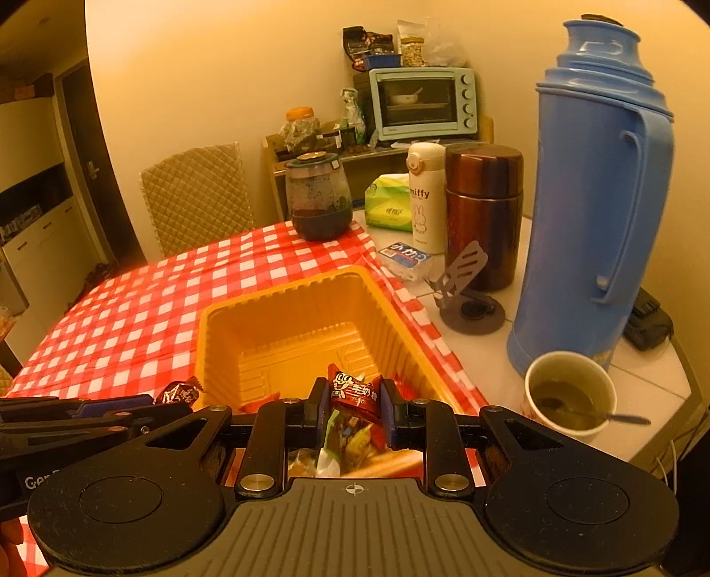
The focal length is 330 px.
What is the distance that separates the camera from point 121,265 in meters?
2.723

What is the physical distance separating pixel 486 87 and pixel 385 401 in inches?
55.68

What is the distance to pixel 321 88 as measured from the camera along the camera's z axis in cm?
123.6

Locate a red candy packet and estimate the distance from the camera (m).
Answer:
(355, 391), 0.133 m

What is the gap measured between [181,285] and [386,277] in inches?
15.67

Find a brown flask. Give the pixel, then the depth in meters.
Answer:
(483, 213), 0.398 meters

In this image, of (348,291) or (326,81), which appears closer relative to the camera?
(348,291)

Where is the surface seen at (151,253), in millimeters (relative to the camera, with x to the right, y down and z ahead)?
(-1010, -264, 1429)

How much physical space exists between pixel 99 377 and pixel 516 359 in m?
0.588

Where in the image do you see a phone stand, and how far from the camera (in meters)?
[470, 306], 0.424 meters

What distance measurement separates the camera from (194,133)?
1.202 m

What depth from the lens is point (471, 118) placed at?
116.2 cm

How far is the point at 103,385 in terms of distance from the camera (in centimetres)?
38.7

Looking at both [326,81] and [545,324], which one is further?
[326,81]

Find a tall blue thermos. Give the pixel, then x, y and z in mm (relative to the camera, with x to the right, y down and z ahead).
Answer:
(594, 200), at (176, -77, 186)

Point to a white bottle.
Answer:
[426,195]

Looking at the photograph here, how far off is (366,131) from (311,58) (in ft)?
1.465

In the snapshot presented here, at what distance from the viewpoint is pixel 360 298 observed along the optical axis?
16.03 inches

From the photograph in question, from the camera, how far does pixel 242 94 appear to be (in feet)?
3.833

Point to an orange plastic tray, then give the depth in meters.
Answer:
(284, 289), 0.404 meters

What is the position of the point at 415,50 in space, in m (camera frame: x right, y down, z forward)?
(0.242, -0.997, 0.995)

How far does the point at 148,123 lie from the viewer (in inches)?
43.54

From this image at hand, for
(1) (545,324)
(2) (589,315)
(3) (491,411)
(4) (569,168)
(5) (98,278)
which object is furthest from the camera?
(5) (98,278)
